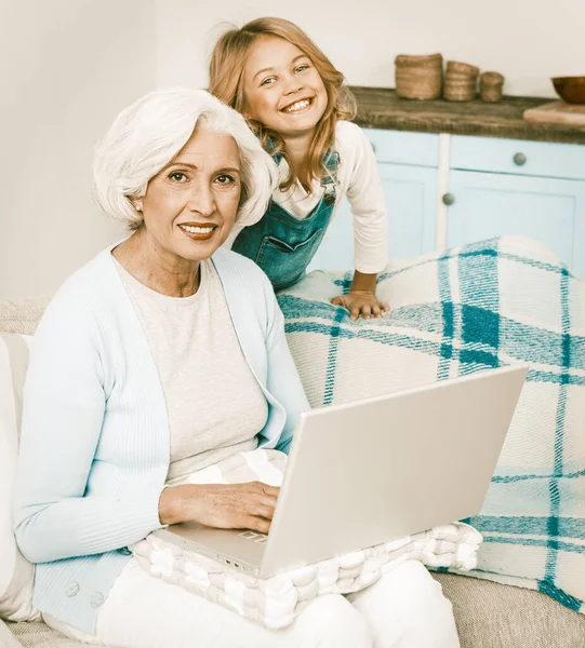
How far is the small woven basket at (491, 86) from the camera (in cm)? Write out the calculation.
Edges: (492, 71), (492, 102)
Actual size ≈ 10.9 cm
Apparent size = 102 - 71 = 31 px
Focal length ≈ 1020 px
Distance from the camera = focal length · actual size / apparent size = 1020 · 10.9 / 31 = 358.6 cm
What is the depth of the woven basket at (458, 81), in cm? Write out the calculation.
Edges: (460, 61), (460, 101)
Actual size ≈ 13.8 cm
Apparent size = 101 - 61 = 40 px
Distance from the camera = focal length · actual size / apparent size = 1020 · 13.8 / 40 = 351.9 cm
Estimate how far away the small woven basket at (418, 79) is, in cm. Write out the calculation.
Edges: (394, 77), (442, 77)
Actual size ≈ 16.7 cm
Apparent size = 442 - 394 = 48 px
Distance from the camera = focal length · actual size / apparent size = 1020 · 16.7 / 48 = 354.9 cm
